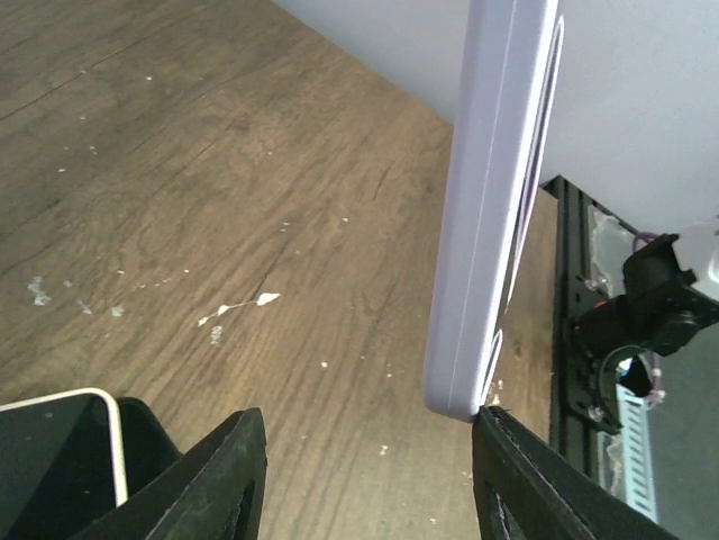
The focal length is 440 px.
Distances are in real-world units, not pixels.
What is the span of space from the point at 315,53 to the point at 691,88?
19.40 inches

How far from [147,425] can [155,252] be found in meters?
0.13

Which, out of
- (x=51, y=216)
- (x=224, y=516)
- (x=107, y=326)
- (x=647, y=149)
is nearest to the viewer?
(x=224, y=516)

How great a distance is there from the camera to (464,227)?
0.08 metres

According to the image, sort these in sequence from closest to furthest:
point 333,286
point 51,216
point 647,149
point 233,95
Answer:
point 51,216
point 333,286
point 233,95
point 647,149

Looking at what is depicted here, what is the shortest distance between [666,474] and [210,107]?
600 millimetres

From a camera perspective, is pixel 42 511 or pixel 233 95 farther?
pixel 233 95

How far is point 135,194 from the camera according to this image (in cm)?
34.9

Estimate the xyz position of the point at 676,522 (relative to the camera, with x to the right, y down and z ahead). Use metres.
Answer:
(0.305, 0.242, 0.425)

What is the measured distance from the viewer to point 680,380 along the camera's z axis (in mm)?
551

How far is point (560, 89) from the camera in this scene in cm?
61.5

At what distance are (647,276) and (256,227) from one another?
0.36 metres

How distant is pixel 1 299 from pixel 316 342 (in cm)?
20.8

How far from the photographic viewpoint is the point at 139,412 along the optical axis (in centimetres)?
26.1

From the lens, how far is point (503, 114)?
0.250ft

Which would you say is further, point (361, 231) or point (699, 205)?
point (699, 205)

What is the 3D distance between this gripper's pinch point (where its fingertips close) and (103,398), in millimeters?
201

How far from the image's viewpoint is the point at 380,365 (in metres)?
0.37

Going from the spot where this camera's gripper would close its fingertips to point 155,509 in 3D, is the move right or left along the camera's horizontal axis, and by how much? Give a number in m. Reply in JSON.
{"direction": "left", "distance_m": 0.028}

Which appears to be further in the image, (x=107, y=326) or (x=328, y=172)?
(x=328, y=172)

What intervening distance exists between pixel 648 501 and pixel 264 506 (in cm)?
37.7

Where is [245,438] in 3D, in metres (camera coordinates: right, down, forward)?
(-0.022, 0.030, 0.081)

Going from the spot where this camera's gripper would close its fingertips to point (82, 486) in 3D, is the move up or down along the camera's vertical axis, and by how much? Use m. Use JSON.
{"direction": "down", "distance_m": 0.071}

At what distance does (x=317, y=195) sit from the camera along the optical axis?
43.9 centimetres

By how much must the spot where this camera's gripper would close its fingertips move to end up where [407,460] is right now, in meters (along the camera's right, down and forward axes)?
(0.032, 0.108, 0.239)

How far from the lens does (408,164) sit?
0.53 metres

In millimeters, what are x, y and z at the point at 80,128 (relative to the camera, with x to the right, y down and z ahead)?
(-233, -119, 357)
